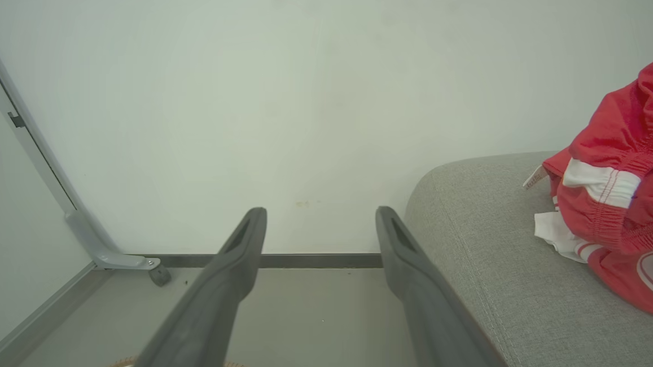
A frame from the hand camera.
Query: So how far away from us is the seat @ (507,277) in this picture?
Result: around 250 mm
Query: Let me know the depth of the surface at (97,241).
Result: around 785 mm
Query: Which is the closer of the two, the surface at (172,151) or the surface at (614,350)?
Result: the surface at (614,350)
Query: Between the seat @ (507,277) and the surface at (290,61), what's the distance?
Result: around 478 mm
Query: Camera-wise, the surface at (290,61) or the surface at (302,302), which is closer?
Result: the surface at (290,61)
Query: the depth at the surface at (423,91)?
Result: around 511 mm
Query: The surface at (332,359) is how far from the camera?
Result: around 528 mm
